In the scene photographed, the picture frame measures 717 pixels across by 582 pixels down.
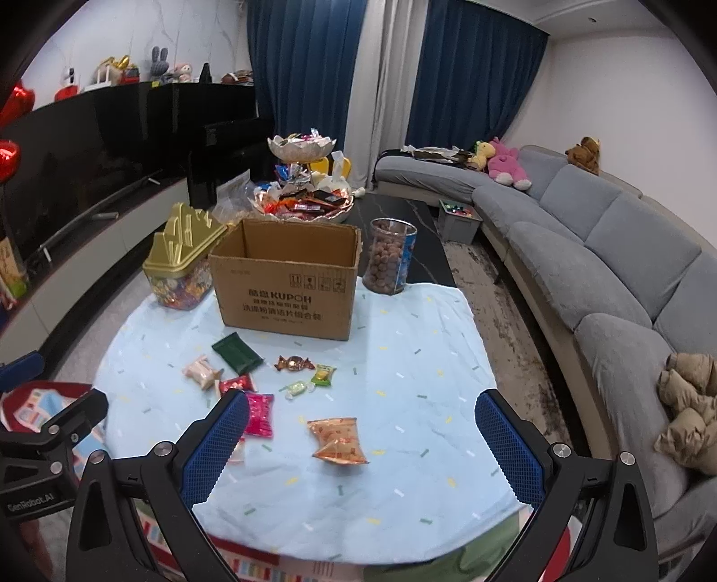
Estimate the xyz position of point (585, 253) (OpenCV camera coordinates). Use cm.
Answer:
(113.3, -27.7, 104.5)

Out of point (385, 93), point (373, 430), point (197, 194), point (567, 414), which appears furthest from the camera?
point (385, 93)

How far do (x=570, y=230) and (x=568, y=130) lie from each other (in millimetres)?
1201

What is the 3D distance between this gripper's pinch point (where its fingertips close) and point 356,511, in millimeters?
244

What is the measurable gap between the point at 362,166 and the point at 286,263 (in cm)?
250.5

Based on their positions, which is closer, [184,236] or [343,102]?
[184,236]

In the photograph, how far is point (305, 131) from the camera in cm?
227.0

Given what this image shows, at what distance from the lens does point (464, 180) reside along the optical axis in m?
1.818

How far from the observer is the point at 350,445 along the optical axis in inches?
11.80

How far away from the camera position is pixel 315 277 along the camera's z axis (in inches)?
15.32

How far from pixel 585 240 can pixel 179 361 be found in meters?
1.955

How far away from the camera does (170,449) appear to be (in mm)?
63

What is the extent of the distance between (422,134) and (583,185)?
161.5 cm

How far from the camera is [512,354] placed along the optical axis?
41.37 inches

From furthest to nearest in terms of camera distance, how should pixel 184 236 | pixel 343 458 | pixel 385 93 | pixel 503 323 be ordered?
pixel 385 93, pixel 503 323, pixel 184 236, pixel 343 458

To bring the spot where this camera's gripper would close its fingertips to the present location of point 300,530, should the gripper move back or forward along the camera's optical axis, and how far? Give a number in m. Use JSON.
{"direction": "forward", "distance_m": 0.106}

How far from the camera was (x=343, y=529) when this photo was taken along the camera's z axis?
0.798 ft

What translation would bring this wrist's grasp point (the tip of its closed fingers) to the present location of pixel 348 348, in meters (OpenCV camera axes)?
(-0.025, 0.032, 0.339)

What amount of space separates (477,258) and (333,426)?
162.5 cm

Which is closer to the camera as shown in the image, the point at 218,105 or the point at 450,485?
the point at 450,485

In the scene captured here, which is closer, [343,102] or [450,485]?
[450,485]

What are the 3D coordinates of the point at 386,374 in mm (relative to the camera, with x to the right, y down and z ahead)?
(38, 106, 433)

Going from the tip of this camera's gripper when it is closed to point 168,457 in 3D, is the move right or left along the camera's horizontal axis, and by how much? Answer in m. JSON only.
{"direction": "left", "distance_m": 0.060}

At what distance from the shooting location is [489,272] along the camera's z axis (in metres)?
1.561

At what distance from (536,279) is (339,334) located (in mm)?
922

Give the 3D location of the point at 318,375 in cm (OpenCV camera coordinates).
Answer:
(-6.6, 10.1, 40.2)

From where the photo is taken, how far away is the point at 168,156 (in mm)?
1363
